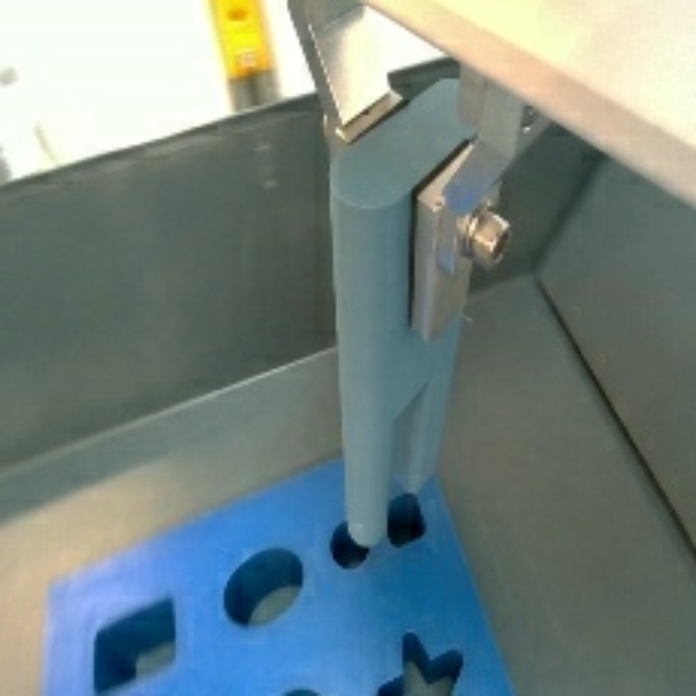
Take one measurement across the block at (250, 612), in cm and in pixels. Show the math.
Physical size ≈ 23.6 cm
Endpoints: (49, 612), (482, 612)
Size in pixels = 482 - 49 = 433 px
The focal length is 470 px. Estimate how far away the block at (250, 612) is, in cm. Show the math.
Depth = focal length · physical size / size in pixels = 470 · 23.6 / 433 = 25.6 cm
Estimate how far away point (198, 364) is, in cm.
37.0
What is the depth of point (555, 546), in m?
0.314
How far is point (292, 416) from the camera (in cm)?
37.0
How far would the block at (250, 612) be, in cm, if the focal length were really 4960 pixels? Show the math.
Depth = focal length · physical size / size in pixels = 4960 · 23.6 / 433 = 270.3 cm
